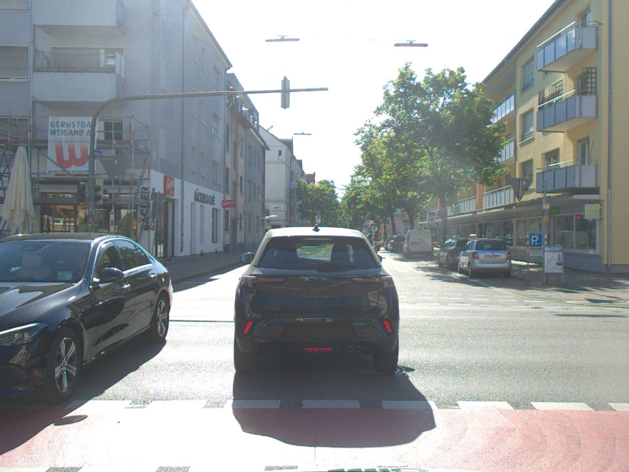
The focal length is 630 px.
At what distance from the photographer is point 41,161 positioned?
25.1m

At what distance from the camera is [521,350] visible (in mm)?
8046

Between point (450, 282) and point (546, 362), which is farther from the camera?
point (450, 282)

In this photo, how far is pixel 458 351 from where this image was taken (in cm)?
810

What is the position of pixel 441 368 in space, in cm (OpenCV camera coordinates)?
(143, 142, 710)

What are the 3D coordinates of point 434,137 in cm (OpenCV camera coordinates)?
(616, -480, 3234)

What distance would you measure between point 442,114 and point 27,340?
2797cm

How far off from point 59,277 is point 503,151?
37015mm

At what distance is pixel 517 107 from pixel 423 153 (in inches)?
310

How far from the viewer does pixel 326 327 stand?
20.9 feet

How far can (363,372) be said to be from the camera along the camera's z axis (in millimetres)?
6485

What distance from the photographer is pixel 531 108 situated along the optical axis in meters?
35.7

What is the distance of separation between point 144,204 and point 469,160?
16554mm

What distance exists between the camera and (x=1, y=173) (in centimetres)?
2647

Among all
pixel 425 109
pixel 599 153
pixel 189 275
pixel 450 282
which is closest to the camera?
pixel 450 282

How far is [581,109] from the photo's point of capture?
26.1m

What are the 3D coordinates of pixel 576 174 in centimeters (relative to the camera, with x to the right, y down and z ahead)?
(1097, -243, 2605)

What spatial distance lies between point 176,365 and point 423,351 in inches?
121

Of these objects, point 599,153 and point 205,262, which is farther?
point 205,262

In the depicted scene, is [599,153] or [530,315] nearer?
[530,315]

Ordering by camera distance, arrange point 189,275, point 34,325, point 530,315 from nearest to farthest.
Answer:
point 34,325
point 530,315
point 189,275

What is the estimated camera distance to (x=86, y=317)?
6465 millimetres

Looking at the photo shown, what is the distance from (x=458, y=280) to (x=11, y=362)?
18.9 metres
